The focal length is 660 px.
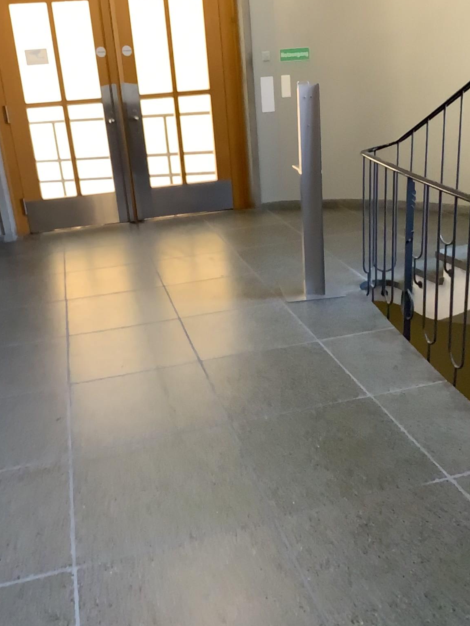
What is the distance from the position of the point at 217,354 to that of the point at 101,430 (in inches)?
35.1

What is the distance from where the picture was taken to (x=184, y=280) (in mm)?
4839

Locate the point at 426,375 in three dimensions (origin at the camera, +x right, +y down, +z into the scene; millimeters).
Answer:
(941, 308, 3216)

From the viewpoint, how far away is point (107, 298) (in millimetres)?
4596

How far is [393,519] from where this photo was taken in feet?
7.48

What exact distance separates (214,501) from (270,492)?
209 mm

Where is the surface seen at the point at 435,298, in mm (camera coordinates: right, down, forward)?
(1021, -71, 3316)

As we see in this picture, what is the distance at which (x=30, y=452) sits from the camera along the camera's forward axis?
2839mm

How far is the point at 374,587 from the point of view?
201cm

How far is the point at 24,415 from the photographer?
3.13m

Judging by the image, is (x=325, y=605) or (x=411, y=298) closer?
(x=325, y=605)

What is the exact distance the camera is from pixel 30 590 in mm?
2114

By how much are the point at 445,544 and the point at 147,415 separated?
1.46 m

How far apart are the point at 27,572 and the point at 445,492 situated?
4.81 ft

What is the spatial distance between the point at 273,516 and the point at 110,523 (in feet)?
1.90

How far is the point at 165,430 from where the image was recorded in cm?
294

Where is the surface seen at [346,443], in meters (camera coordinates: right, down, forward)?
(0.46, 0.54, 2.74)

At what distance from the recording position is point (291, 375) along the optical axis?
11.0 feet

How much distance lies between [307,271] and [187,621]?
2701 mm
